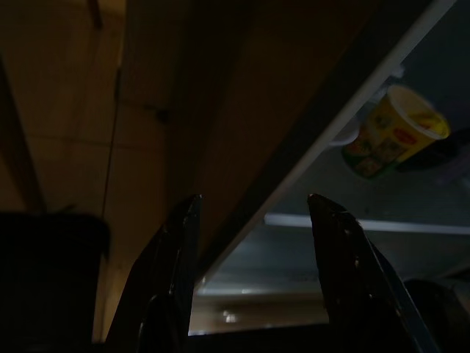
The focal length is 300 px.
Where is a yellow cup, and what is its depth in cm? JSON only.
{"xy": [389, 132], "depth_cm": 36.2}
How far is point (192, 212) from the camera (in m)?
0.094
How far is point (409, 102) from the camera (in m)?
0.394
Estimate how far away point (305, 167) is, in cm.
22.1
